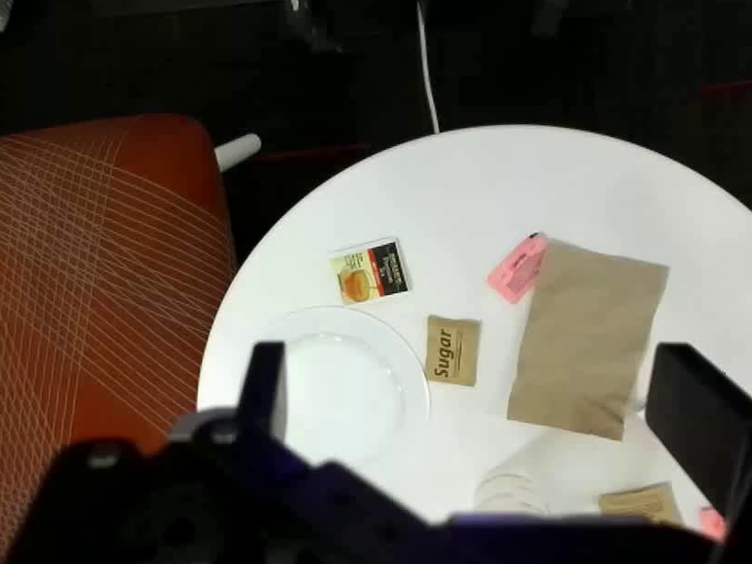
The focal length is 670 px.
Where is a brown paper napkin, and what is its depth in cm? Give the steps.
Position in the image: (597, 292)
Edge pixels: (565, 428), (607, 255)
Apparent size = sqrt((607 - 565)^2 + (428 - 255)^2) = 178 px
True size ≈ 16.4 cm
Depth = focal length * true size / apparent size = 670 * 16.4 / 178 = 61.7 cm
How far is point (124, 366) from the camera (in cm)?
100.2
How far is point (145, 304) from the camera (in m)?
0.975
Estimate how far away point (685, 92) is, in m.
1.227
